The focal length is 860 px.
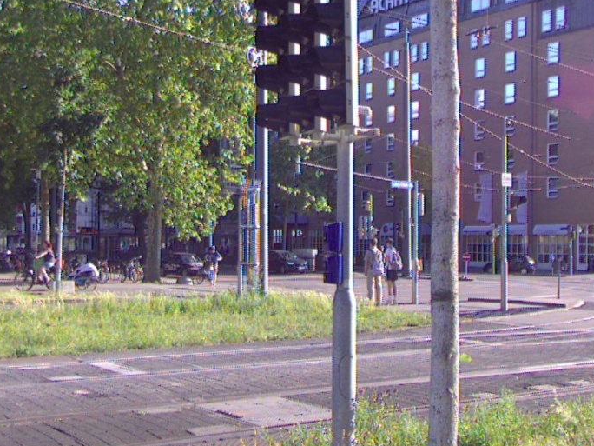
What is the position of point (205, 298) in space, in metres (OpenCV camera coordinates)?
(-2.12, 1.67, 19.58)

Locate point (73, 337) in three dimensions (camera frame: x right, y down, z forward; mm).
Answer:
(-3675, 1806, 13749)

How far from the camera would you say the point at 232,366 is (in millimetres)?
11040

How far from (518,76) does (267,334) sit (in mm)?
66633

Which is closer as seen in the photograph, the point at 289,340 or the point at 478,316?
the point at 289,340

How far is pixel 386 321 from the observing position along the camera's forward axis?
17.9m

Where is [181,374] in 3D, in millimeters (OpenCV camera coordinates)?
(-1413, 1765, 10312)

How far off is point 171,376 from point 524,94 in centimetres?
7062

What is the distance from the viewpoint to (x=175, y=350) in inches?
492

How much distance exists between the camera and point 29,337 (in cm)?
1366

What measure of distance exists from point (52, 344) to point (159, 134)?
89.0 ft

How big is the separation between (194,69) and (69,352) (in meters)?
25.3

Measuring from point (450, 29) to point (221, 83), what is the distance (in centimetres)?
3095

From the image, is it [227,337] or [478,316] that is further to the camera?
[478,316]

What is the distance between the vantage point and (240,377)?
33.4ft

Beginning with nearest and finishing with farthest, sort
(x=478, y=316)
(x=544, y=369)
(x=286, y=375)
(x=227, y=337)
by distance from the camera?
(x=286, y=375) → (x=544, y=369) → (x=227, y=337) → (x=478, y=316)

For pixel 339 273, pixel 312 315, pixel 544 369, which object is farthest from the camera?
pixel 312 315

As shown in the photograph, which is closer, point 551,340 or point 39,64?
point 551,340

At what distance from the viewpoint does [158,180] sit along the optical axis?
38613mm

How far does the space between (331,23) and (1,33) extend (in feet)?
90.2

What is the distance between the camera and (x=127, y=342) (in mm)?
13328

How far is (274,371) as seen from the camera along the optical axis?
10743 millimetres

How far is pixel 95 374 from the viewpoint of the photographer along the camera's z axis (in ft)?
33.9
